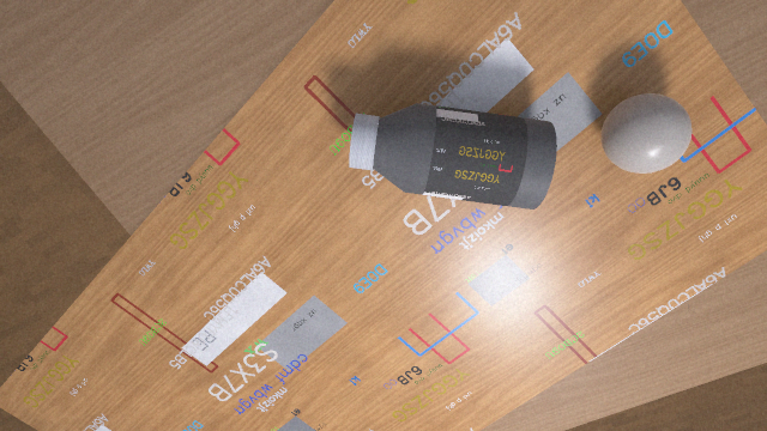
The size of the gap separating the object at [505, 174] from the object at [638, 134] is 1.2 in.
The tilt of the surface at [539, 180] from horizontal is 2 deg.
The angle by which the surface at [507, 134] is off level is 48 deg.
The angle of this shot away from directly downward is 23 deg.
